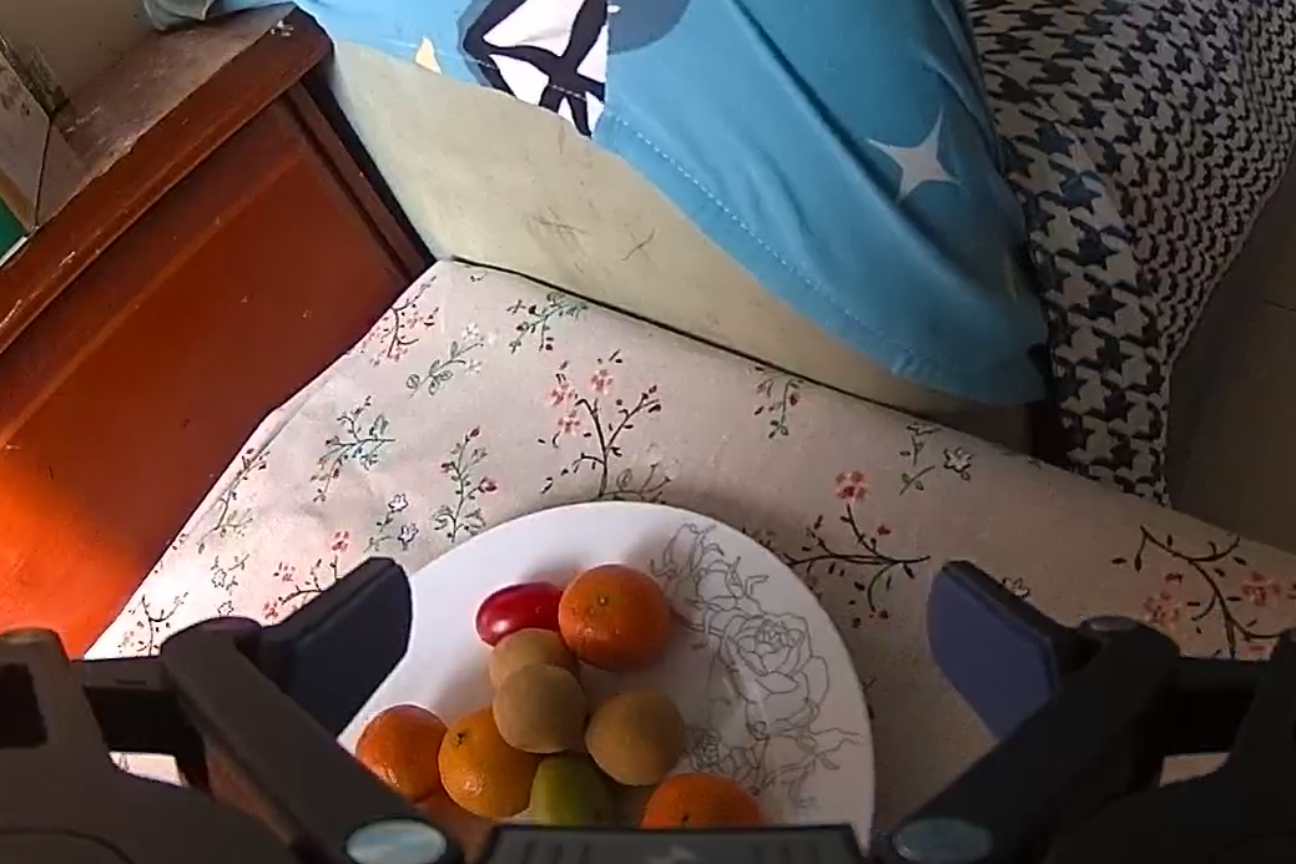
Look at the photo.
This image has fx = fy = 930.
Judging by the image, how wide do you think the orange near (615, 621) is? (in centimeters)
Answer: Close to 3.3 centimetres.
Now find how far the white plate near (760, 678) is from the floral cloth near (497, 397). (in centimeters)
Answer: My estimate is 18.9 centimetres.
